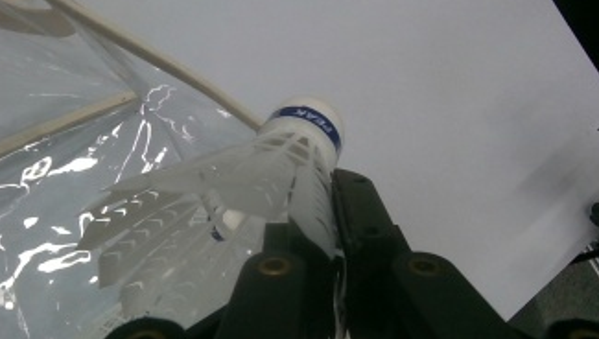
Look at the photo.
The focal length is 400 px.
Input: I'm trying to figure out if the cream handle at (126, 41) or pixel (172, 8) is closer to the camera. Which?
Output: The cream handle at (126, 41)
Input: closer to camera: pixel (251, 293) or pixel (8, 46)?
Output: Pixel (251, 293)
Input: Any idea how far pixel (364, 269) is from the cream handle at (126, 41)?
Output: 13.5 cm
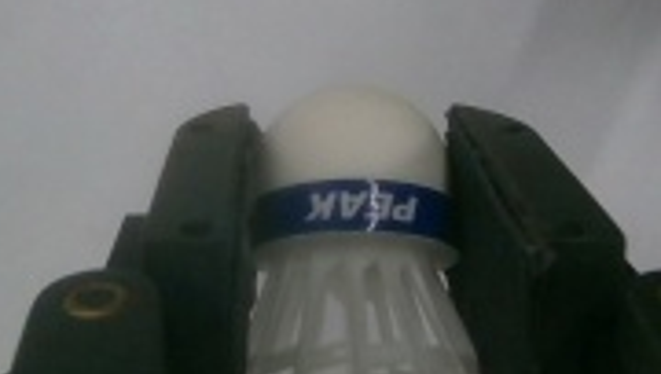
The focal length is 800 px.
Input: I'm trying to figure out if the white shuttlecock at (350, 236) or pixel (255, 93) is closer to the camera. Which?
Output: The white shuttlecock at (350, 236)
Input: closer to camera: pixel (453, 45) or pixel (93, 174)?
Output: Pixel (93, 174)
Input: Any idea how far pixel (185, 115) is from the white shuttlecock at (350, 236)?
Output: 17.1 cm
